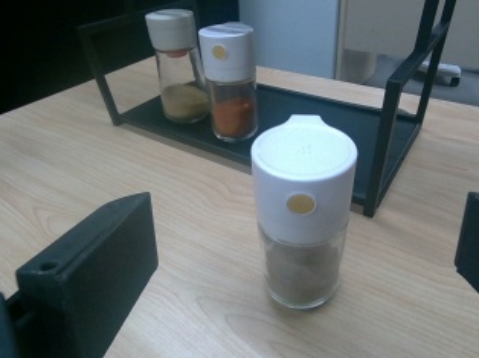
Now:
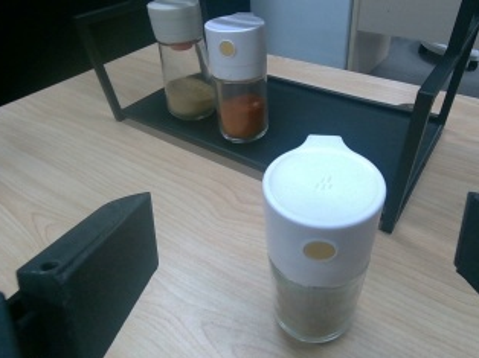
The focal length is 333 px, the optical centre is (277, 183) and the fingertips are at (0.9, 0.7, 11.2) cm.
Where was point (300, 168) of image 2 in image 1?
[284, 139]
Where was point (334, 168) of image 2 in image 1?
[313, 138]
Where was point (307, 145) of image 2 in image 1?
[290, 122]
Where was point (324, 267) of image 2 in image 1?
[305, 221]
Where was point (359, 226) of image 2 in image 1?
[333, 179]
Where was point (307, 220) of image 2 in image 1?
[289, 175]
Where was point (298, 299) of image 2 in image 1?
[284, 260]
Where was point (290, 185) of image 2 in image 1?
[275, 151]
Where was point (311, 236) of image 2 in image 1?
[294, 190]
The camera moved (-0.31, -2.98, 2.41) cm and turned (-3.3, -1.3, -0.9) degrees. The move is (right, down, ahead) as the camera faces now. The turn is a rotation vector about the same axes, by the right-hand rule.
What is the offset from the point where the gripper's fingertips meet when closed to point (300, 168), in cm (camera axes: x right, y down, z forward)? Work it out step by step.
In image 1: (284, 139)
Lens distortion: small
Corrected for the turn = (284, 139) rotated by (3.3, 1.3, 0.9) degrees = (293, 119)
Parallax in y = 119 - 168 = -49 px
Pixels from centre = 119 - 183 = -64 px
Depth = (focal length * move down - pixels from centre * move ahead) / parallax = (333 * (-2.98) - (-64) * 2.41) / (-49) = (-992.34 - (-154.24)) / (-49) = -838.1 / (-49) = 17.1 cm
Right of the camera = (x - centre x) * depth / focal length = (300 - 277) * 17.1 / 333 = 1.2 cm
Down from the camera = (y - centre y) * depth / focal length = (168 - 183) * 17.1 / 333 = -0.8 cm
From the fingertips = (right, down, depth) - fingertips = (1.2, -0.8, 17.1) - (0.9, 0.7, 11.2) = (0.3, -1.5, 5.9) cm
Between the fingers? no
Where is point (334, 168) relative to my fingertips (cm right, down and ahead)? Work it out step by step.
In image 1: (313, 138)
Lens distortion: small
Corrected for the turn = (313, 138) rotated by (3.3, 1.3, 0.9) degrees = (322, 119)
Parallax in y = 119 - 168 = -49 px
Pixels from centre = 119 - 183 = -64 px
Depth = (focal length * move down - pixels from centre * move ahead) / parallax = (333 * (-2.98) - (-64) * 2.41) / (-49) = (-992.34 - (-154.24)) / (-49) = -838.1 / (-49) = 17.1 cm
Right of the camera = (x - centre x) * depth / focal length = (334 - 277) * 17.1 / 333 = 2.9 cm
Down from the camera = (y - centre y) * depth / focal length = (168 - 183) * 17.1 / 333 = -0.8 cm
From the fingertips = (right, down, depth) - fingertips = (2.9, -0.8, 17.1) - (0.9, 0.7, 11.2) = (2.0, -1.5, 5.9) cm
Between the fingers? no
